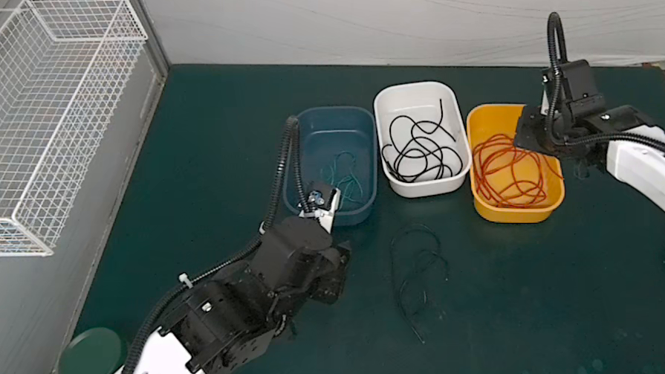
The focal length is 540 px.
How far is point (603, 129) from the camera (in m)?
0.647
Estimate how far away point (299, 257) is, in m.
0.535
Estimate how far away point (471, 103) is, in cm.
107.4
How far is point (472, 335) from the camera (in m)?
0.860
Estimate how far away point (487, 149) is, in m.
1.083
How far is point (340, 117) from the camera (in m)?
1.072
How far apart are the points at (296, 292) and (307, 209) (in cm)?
10.5
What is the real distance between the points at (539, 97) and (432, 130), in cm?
39.5
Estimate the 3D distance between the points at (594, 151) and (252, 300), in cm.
41.6
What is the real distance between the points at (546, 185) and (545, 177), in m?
0.018
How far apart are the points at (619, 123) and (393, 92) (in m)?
0.529
